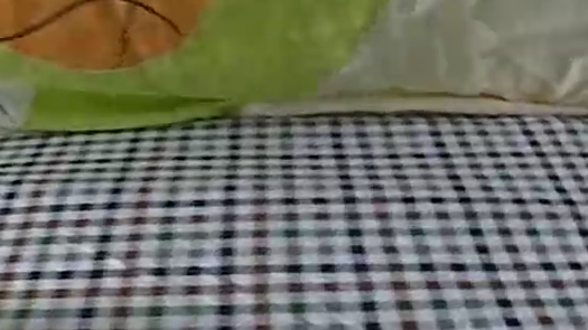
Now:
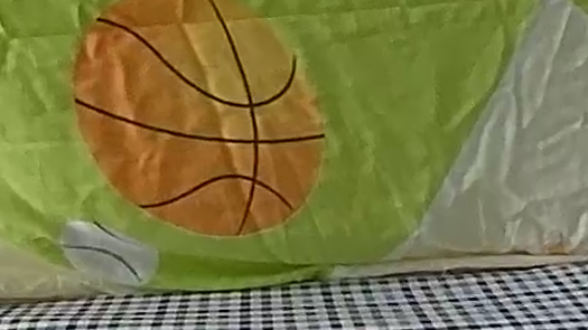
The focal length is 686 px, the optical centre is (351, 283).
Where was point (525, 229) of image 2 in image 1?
[499, 70]
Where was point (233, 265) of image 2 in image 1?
[121, 101]
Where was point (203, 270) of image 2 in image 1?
[86, 106]
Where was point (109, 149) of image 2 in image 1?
out of view
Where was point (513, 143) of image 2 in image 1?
out of view
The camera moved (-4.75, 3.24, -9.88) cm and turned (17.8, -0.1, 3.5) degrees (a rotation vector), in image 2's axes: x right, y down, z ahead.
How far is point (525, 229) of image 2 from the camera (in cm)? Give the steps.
Same point in image 1: (499, 70)
Lens distortion: too large to triangulate
Estimated depth ≈ 49.2 cm
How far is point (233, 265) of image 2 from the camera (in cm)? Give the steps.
Same point in image 1: (121, 101)
Lens distortion: too large to triangulate
Estimated depth ≈ 45.1 cm
